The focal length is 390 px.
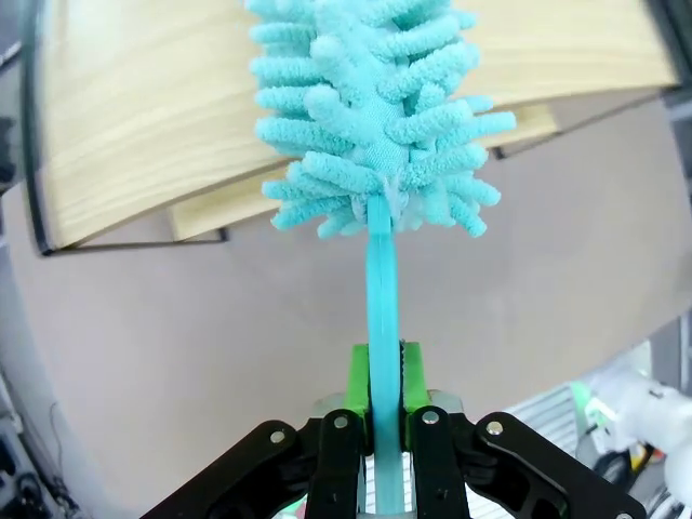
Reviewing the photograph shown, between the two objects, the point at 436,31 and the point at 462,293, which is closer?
the point at 436,31

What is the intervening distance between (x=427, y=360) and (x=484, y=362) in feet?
0.29

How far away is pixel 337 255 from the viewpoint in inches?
20.36

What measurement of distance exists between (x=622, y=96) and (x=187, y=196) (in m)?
0.70

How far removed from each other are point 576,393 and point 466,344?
390 millimetres

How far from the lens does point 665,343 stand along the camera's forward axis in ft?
2.35

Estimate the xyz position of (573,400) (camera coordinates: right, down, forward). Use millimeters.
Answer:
(477, 286, 702)

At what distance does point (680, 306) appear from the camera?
0.55 meters

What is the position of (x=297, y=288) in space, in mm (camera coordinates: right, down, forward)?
(-67, 30, 518)

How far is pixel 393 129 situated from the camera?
11.3 centimetres

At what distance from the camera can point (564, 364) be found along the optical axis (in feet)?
1.79

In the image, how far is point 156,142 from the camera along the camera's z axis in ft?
0.55

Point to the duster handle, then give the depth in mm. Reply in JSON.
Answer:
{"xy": [381, 281], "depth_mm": 117}

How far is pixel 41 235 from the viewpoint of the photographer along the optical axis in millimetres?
171

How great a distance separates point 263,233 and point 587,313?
0.51 metres

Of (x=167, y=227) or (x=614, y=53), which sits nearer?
(x=614, y=53)

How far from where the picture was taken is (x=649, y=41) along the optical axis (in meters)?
0.17

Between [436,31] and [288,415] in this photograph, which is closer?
[436,31]

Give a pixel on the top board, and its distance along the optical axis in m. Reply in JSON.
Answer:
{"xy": [142, 108], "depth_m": 0.165}
